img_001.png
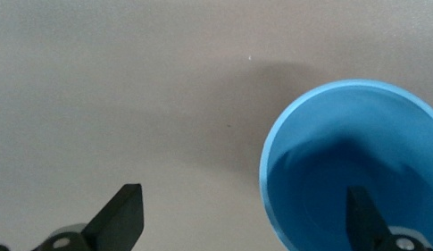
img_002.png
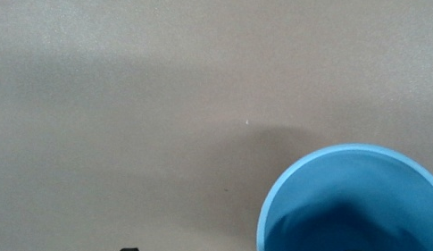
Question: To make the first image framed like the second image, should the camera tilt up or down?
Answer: Up.

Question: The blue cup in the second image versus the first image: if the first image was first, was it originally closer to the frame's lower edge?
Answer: No.

